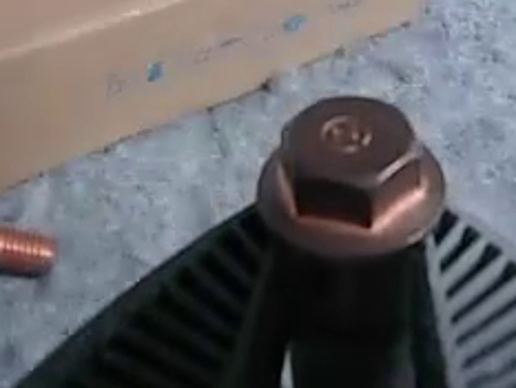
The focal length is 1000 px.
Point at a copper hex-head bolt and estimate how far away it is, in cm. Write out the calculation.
Position in the image: (351, 185)
Edge pixels: (262, 177), (441, 177)
Size in pixels = 441 - 262 = 179 px
True size ≈ 2.0 cm
Distance from the camera = focal length · true size / size in pixels = 1000 · 2.0 / 179 = 11.2 cm
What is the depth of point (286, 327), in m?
0.11
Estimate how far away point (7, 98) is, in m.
0.21
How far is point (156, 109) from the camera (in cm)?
25.1
